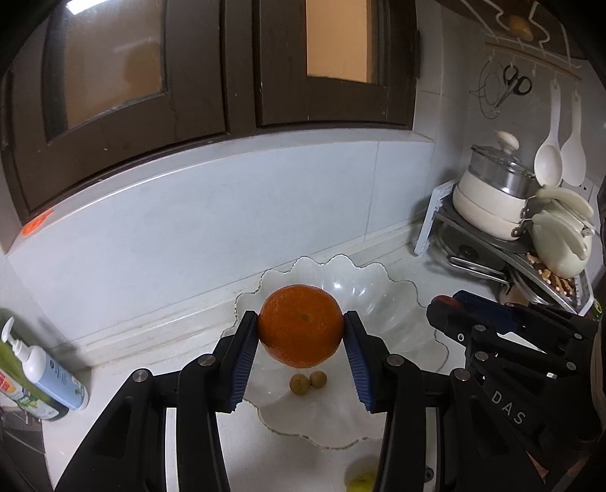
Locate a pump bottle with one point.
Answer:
[49, 373]

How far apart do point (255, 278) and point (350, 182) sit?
8.45 inches

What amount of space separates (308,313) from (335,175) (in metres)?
0.270

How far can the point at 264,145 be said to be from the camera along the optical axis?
0.873ft

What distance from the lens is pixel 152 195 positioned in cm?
21.4

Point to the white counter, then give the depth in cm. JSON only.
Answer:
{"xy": [159, 352], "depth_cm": 30.5}

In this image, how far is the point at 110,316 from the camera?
25.5 centimetres

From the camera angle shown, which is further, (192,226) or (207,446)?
(192,226)

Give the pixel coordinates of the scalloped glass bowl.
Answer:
(383, 299)

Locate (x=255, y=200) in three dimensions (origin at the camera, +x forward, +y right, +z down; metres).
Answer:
(0.288, -0.058, -0.072)

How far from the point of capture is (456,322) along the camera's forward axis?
11.4cm

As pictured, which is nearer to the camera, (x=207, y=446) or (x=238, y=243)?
(x=207, y=446)

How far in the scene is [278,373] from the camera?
283mm

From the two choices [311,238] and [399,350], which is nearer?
[399,350]

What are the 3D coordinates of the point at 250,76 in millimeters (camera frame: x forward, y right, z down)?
(240, -68, -245)

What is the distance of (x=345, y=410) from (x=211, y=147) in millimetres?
374

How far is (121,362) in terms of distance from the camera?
276 millimetres

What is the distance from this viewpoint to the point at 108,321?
0.257 meters

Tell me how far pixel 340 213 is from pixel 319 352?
303 mm

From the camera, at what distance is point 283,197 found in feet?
1.005
